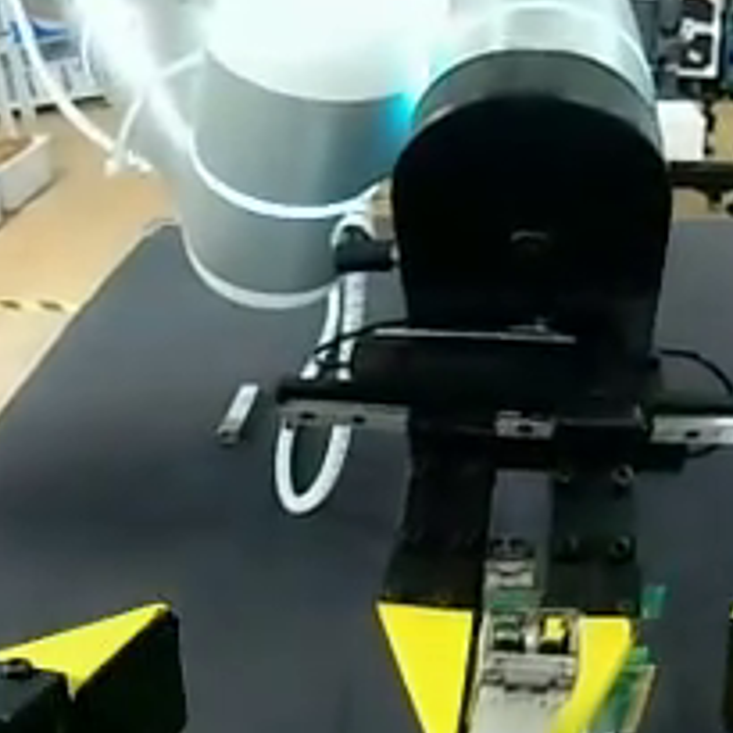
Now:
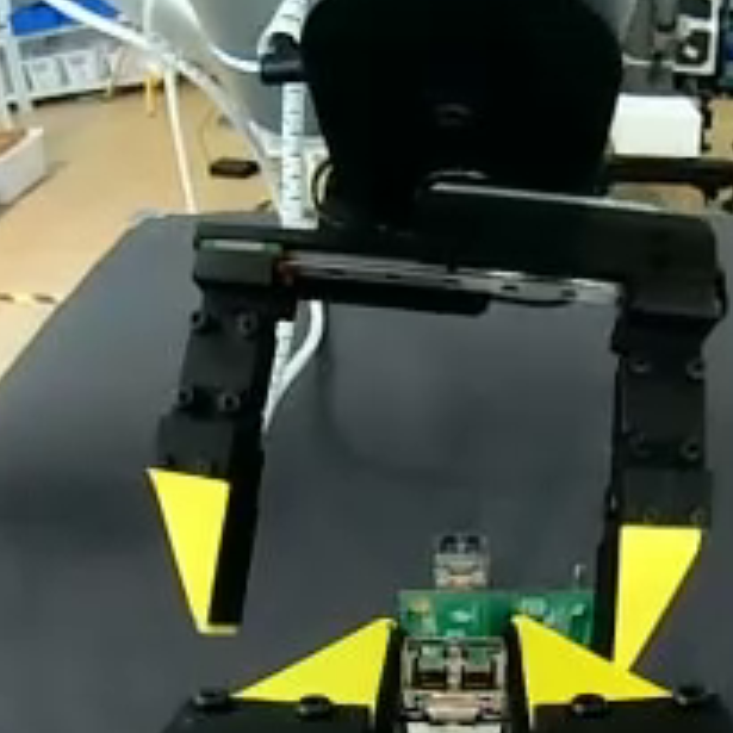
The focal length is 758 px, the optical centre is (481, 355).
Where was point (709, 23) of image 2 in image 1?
[712, 26]
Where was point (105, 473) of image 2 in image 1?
[131, 483]
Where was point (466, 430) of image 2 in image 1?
hidden
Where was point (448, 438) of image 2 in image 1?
hidden
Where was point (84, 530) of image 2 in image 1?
[112, 540]
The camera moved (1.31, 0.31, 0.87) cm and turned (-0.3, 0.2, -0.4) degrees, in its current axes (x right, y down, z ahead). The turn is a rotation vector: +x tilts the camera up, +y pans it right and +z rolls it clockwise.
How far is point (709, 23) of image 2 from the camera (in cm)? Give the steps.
Match in image 1: (712, 26)
Lens distortion: too large to triangulate
Depth ≈ 304.8 cm
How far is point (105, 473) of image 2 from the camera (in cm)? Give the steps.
Match in image 1: (131, 483)
Lens distortion: too large to triangulate
Depth ≈ 45.1 cm
